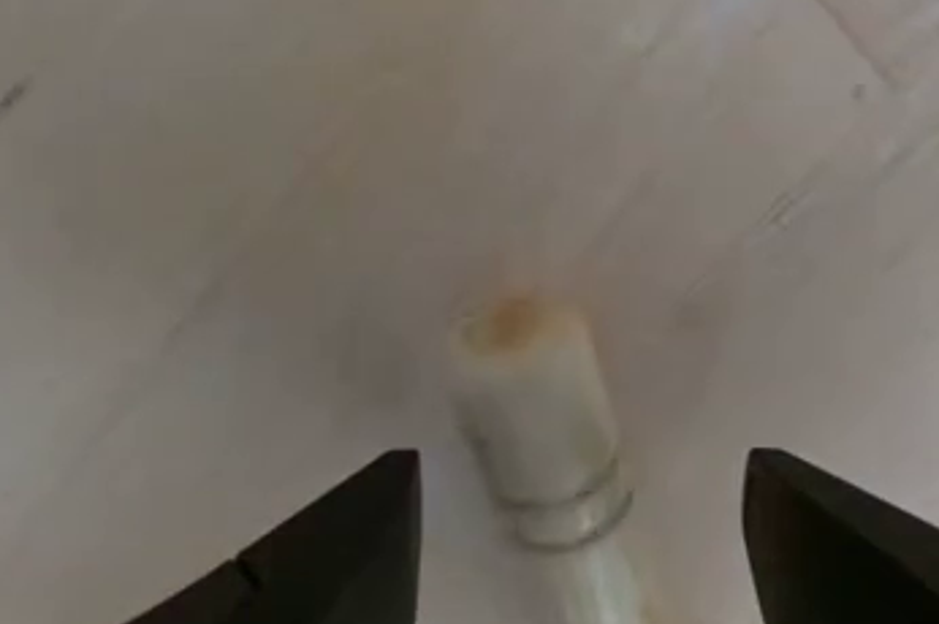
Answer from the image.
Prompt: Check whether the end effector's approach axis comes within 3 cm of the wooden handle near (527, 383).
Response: Yep.

